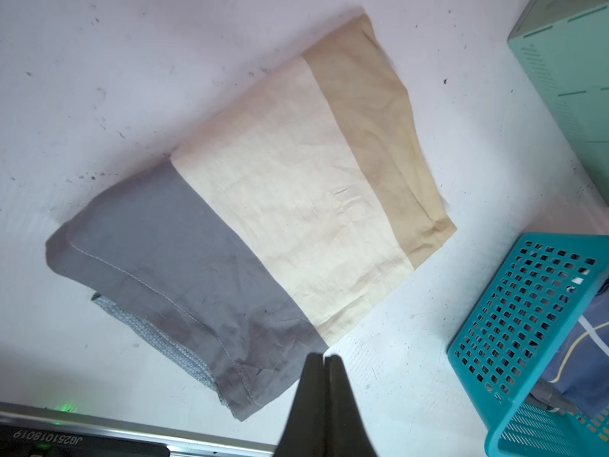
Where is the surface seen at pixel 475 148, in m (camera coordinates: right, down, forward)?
(0.185, -0.080, 0.260)

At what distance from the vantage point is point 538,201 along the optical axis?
307 mm

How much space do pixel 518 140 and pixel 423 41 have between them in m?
0.161

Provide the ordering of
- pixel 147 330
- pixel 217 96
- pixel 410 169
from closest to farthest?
pixel 217 96
pixel 147 330
pixel 410 169

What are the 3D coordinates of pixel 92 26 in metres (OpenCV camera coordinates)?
(-0.130, -0.117, 0.167)

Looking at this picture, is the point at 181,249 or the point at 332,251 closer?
the point at 181,249

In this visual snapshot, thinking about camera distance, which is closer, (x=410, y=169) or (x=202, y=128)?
(x=202, y=128)

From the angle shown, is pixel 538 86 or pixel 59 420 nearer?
pixel 59 420

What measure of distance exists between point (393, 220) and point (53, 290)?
0.934 feet

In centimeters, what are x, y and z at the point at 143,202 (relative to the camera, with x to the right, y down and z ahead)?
(-10.8, -1.6, 18.1)

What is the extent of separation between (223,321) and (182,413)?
4.38 inches

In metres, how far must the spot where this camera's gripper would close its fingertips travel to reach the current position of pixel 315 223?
0.151

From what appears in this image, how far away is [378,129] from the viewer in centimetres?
22.7

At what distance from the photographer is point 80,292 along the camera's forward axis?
0.684ft

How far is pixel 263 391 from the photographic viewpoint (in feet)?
0.792

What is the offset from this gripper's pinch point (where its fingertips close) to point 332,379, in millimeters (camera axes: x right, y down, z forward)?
(1, -5, -16)

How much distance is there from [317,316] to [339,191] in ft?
0.390

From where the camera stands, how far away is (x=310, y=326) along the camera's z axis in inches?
10.01

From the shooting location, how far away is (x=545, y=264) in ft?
0.883

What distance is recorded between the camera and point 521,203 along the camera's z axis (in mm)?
300

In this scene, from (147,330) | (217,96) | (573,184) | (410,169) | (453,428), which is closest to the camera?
(217,96)

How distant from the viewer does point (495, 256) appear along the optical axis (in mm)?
314

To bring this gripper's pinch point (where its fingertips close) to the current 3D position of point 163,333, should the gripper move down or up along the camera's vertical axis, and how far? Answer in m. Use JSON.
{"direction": "down", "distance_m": 0.029}

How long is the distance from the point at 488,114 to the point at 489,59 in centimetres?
4.8

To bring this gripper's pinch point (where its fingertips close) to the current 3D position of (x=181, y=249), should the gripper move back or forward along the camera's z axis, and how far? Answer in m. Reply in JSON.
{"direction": "forward", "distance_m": 0.101}

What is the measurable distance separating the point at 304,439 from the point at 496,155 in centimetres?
32.4

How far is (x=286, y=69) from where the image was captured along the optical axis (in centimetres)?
19.7
